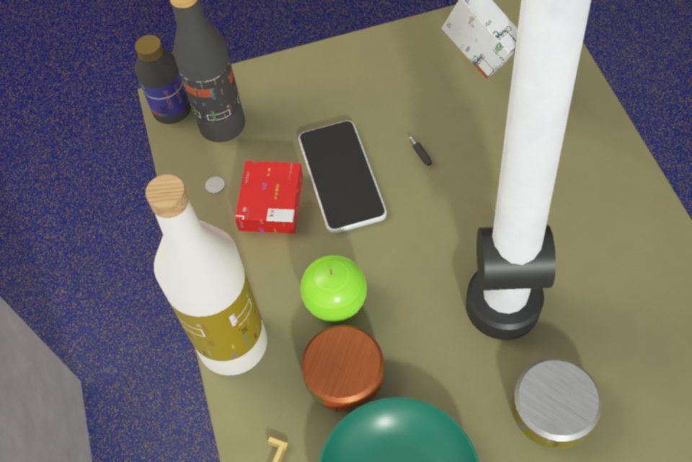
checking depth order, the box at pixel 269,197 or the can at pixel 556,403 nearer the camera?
the can
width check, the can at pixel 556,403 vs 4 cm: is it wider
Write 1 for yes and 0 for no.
1
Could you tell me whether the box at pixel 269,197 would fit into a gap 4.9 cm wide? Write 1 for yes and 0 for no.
0
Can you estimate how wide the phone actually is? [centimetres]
7.2 cm
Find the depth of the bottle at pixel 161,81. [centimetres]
99.3 cm
